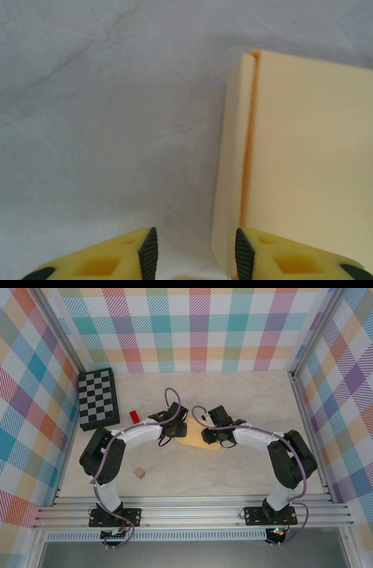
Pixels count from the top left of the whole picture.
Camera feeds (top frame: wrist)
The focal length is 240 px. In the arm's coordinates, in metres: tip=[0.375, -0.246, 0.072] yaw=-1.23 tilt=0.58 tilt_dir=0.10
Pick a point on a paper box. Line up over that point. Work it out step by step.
Paper box: pixel (315, 155)
Going straight down, the gripper lands at: (182, 218)
Gap right in the picture ≈ 0.061 m
Gap up in the picture ≈ 0.034 m
Picture right, in the arm's axes = (cos(yaw), sin(yaw)) = (cos(-1.23), sin(-1.23)) = (0.334, -0.942)
Picture up, in the arm's axes = (-sin(yaw), cos(yaw)) = (0.942, 0.334)
Move = gap right × picture right + gap up × picture up = 0.061 × (0.334, -0.942) + 0.034 × (0.942, 0.334) = (0.052, -0.046) m
Goal = tip + move = (0.375, -0.246) + (0.052, -0.046) = (0.427, -0.292) m
Length of the move = √(0.052² + (-0.046)²) = 0.069 m
Lined up before moving (within 0.02 m)? 0.069 ≥ 0.02, so no
